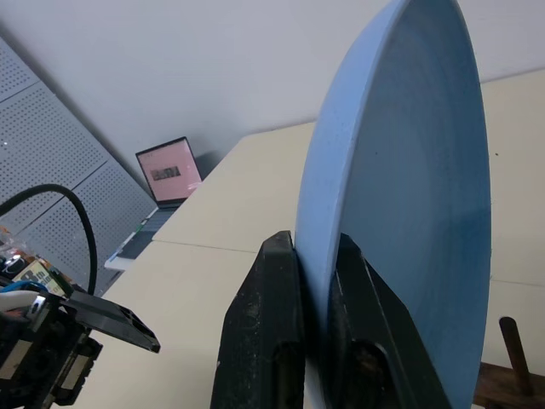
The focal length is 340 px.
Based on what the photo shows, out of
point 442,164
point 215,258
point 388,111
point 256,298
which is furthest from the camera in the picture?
point 215,258

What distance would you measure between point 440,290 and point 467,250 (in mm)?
29

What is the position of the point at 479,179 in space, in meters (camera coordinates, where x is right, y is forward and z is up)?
(0.121, 0.192, 0.015)

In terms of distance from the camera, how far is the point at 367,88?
0.070m

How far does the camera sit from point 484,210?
0.631ft

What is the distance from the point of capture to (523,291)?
0.912 ft

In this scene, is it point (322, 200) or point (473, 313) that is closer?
point (322, 200)

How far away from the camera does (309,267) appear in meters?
0.072

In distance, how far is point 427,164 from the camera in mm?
171

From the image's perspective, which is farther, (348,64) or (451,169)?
(451,169)

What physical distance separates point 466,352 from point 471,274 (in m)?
0.042

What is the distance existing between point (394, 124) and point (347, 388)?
11.0 cm

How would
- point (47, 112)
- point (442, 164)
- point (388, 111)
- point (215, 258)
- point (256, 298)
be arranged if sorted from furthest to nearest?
point (47, 112)
point (215, 258)
point (442, 164)
point (388, 111)
point (256, 298)

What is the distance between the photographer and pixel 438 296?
183mm

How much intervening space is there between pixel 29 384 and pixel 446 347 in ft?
0.725

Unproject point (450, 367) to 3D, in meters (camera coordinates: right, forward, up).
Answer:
(0.090, 0.167, -0.080)

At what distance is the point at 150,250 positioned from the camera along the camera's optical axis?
672mm

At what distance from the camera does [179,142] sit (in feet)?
2.934

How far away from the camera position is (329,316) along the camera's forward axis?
6.7 centimetres

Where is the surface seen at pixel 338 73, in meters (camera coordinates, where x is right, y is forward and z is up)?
(0.017, 0.084, 0.033)

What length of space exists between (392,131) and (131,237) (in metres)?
1.075

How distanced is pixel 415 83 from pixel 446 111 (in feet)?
0.119
